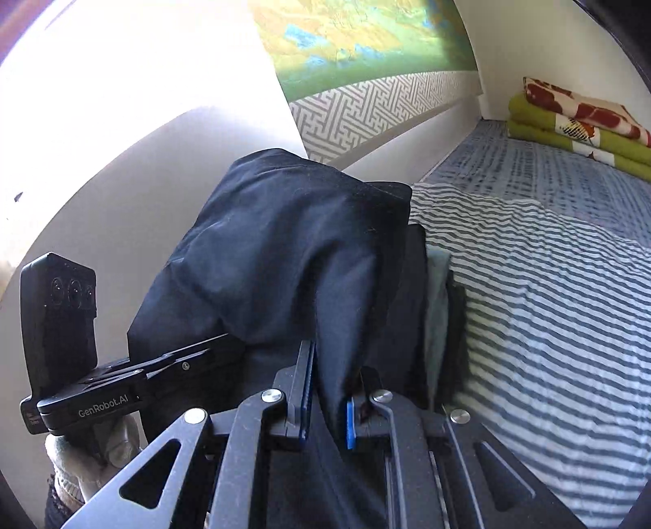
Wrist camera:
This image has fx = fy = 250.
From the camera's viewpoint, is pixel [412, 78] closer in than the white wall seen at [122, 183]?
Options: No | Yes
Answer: No
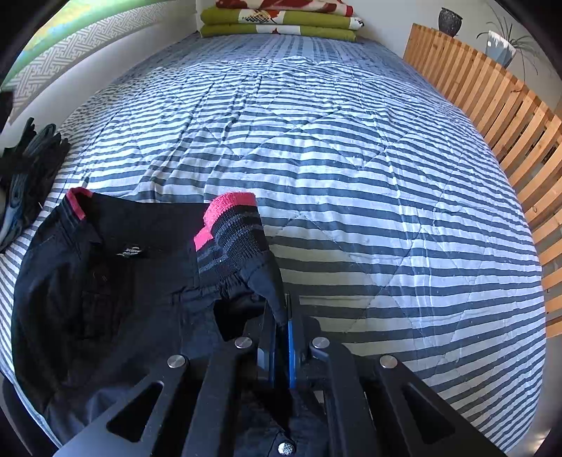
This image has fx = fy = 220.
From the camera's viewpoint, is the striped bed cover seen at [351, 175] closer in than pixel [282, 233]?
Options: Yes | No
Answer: No
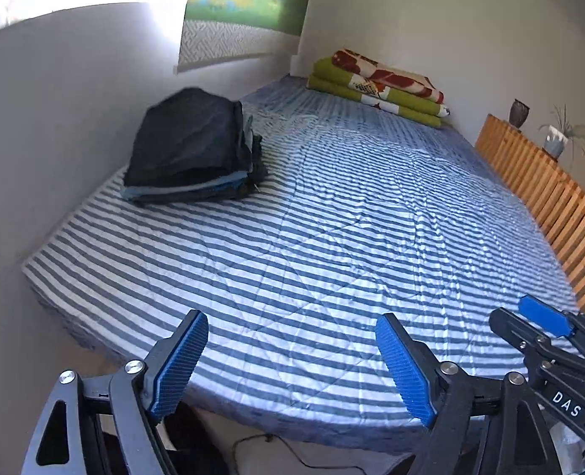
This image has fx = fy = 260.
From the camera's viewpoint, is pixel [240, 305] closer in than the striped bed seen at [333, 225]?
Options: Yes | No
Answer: Yes
